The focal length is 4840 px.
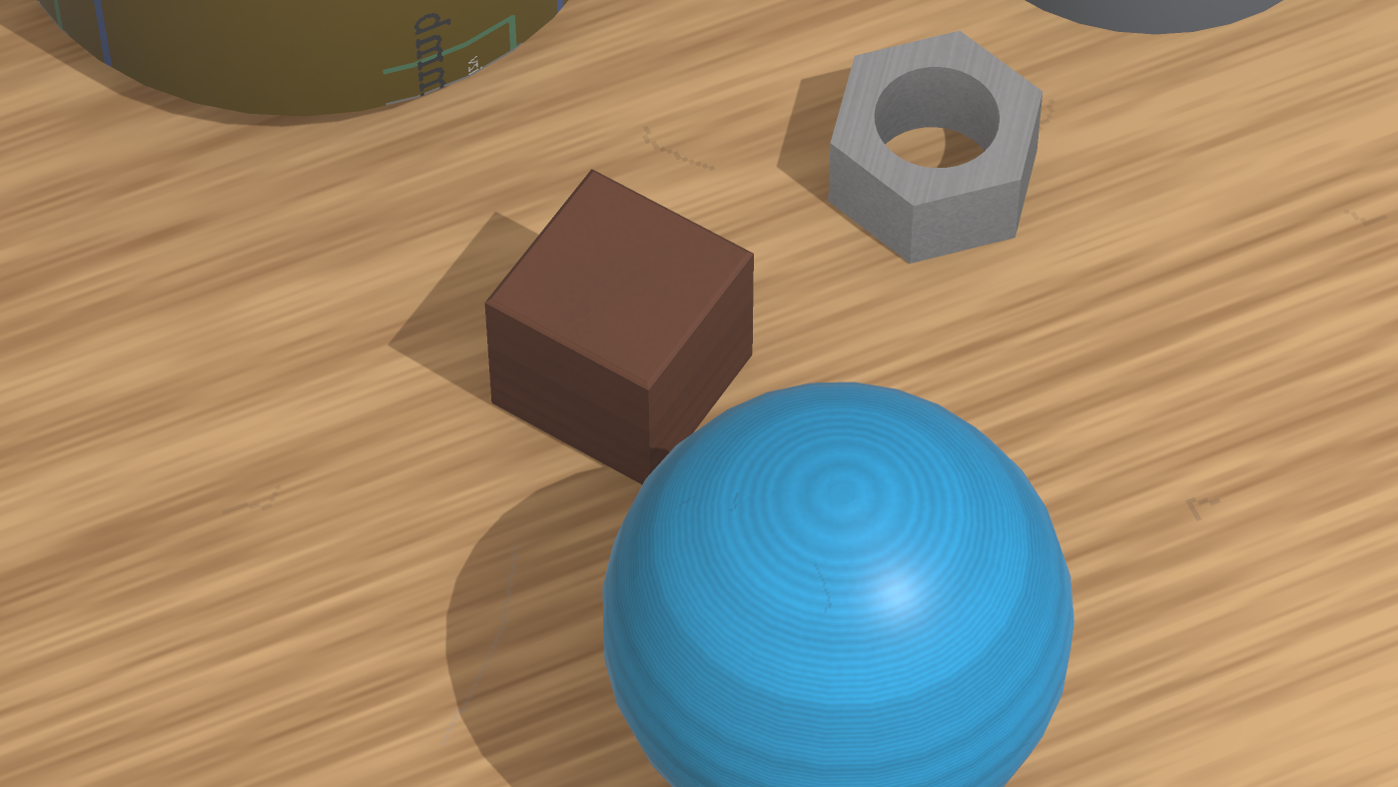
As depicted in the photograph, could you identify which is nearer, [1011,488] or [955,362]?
[1011,488]

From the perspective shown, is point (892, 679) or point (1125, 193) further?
point (1125, 193)

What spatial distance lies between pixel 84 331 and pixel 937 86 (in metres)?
0.118

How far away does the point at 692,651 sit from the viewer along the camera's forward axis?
1.837ft

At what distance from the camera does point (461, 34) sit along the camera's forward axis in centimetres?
64.6

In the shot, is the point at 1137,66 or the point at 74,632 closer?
the point at 74,632

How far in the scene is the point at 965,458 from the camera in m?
0.568

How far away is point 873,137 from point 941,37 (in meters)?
0.019

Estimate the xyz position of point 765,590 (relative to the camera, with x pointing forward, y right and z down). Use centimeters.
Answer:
(55.5, 0.8, 2.3)

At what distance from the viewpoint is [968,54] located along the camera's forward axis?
25.47 inches

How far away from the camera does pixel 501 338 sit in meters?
0.617

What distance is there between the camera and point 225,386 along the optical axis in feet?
2.082

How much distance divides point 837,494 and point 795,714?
0.026 meters

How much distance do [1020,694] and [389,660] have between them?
90 mm

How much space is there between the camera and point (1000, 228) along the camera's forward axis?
64.4 cm

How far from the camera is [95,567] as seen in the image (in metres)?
0.619

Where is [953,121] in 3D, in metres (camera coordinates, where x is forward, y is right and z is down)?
(0.655, 0.034, -0.037)

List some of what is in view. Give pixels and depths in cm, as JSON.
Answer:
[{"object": "ball", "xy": [837, 599], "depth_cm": 55.4}]
